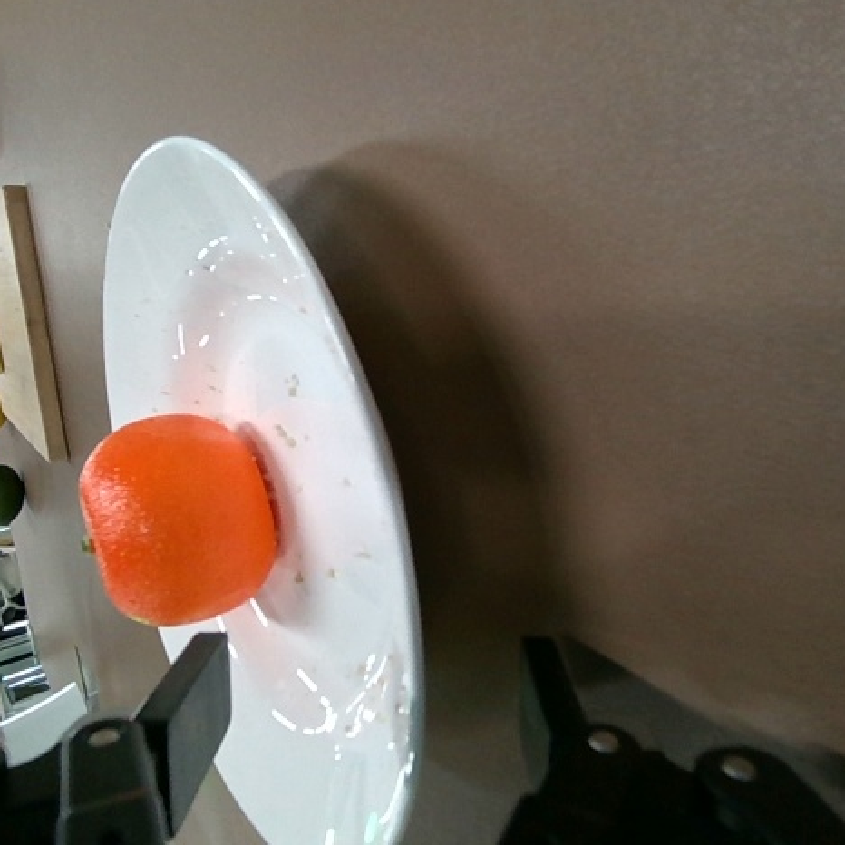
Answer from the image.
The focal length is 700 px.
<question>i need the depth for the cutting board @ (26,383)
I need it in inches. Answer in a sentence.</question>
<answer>The cutting board @ (26,383) has a depth from the camera of 25.9 inches.</answer>
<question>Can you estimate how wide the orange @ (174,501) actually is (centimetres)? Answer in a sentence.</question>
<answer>To grasp the orange @ (174,501), the gripper must open about 5.9 centimetres.</answer>
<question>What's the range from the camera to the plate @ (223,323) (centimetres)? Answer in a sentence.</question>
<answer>The estimated depth of the plate @ (223,323) from the camera is 25.2 centimetres.</answer>
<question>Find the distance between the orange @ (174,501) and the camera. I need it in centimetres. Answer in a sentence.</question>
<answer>The camera sees the orange @ (174,501) at a depth of 22.5 centimetres.</answer>
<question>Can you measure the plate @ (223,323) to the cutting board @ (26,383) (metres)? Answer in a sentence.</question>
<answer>Going straight from the plate @ (223,323) to the cutting board @ (26,383) covers 0.507 metres.</answer>
